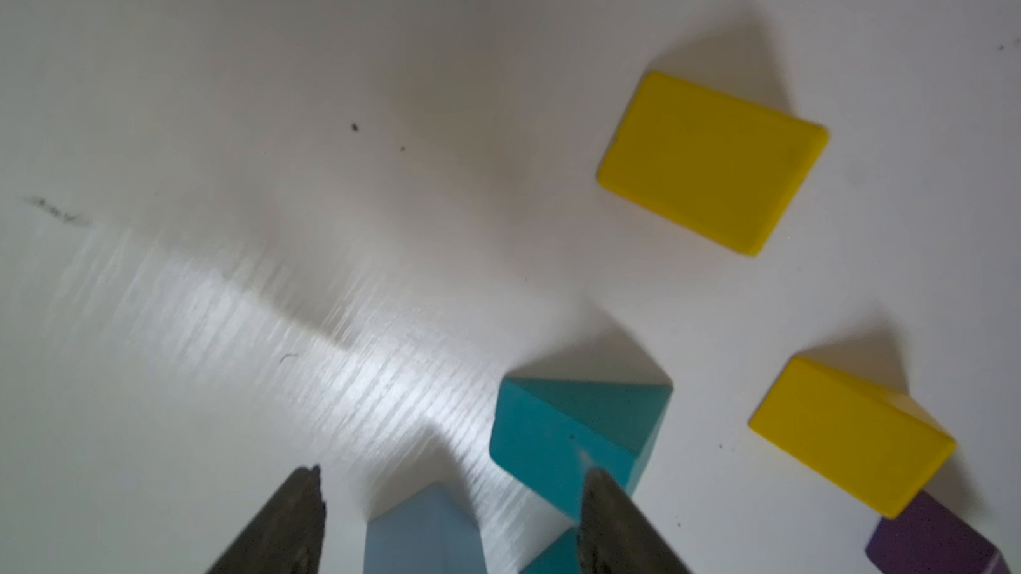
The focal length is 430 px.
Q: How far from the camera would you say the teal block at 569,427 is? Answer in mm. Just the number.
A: 117
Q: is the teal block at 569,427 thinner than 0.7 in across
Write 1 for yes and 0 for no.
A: 0
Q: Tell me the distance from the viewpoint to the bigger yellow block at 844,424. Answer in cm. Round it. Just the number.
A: 13
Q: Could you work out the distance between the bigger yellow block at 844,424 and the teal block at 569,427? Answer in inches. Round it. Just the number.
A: 4
